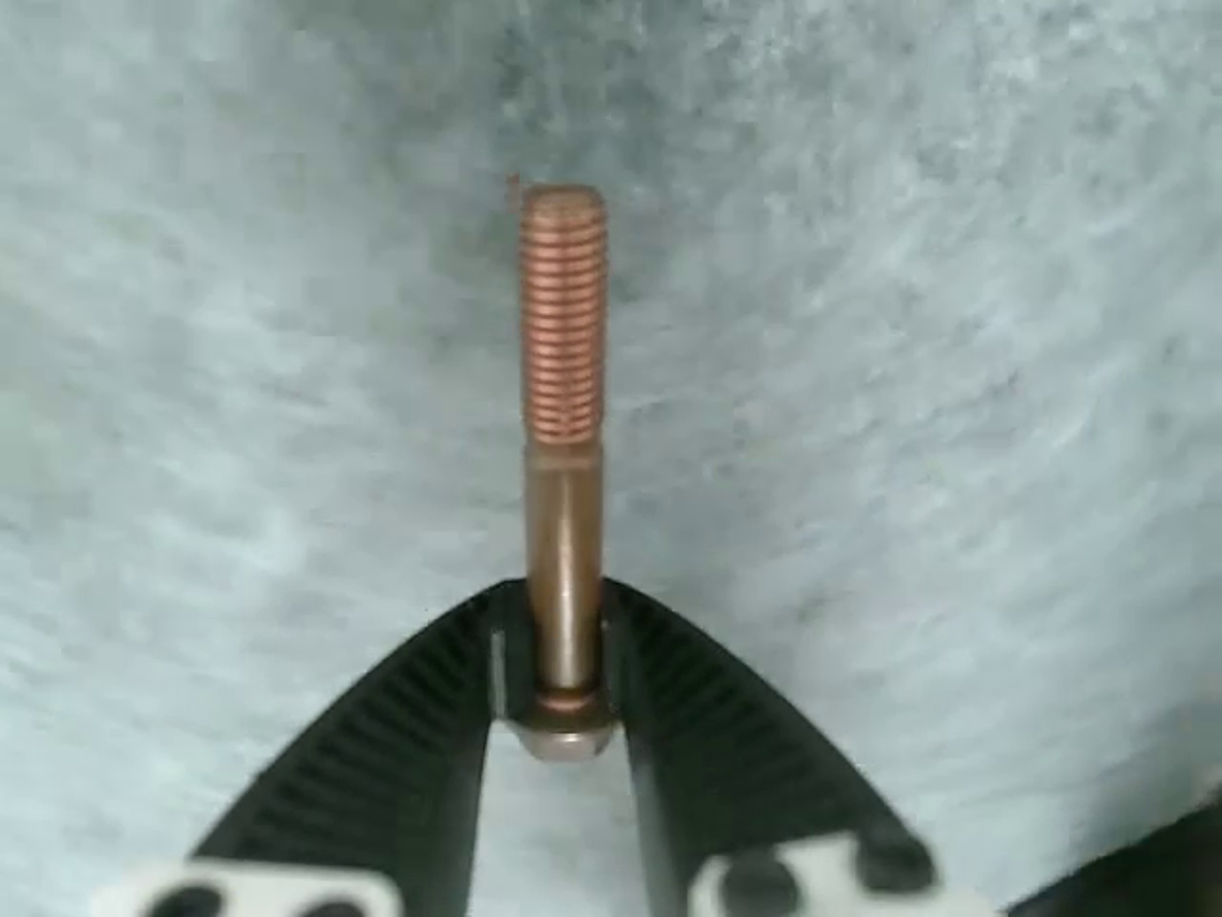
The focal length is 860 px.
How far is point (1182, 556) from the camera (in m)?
0.189
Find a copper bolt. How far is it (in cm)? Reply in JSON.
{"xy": [562, 256], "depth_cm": 10.2}
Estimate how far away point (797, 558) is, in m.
0.186
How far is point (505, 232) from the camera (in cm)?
14.9
